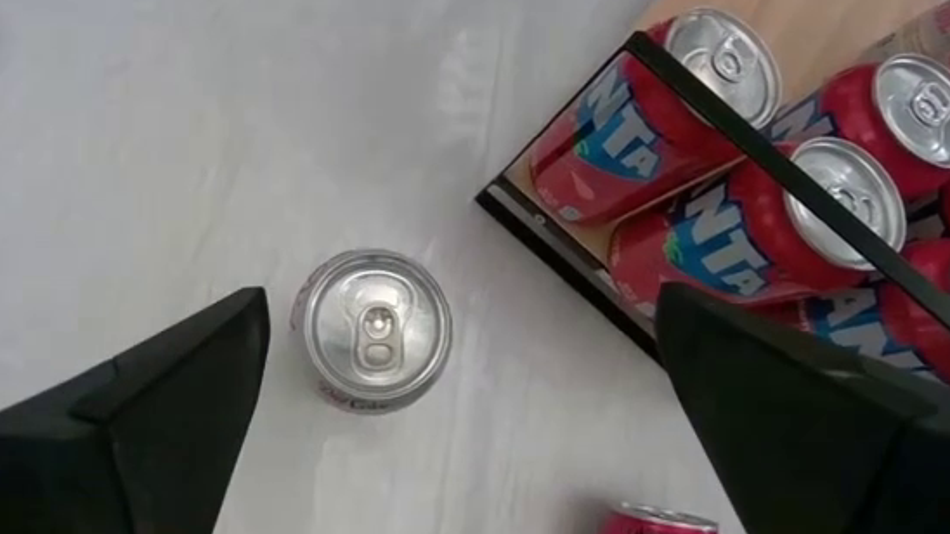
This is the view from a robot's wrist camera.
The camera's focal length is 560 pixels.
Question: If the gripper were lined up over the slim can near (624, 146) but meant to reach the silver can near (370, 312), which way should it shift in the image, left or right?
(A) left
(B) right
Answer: A

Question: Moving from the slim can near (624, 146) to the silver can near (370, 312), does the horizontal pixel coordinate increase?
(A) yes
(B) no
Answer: B

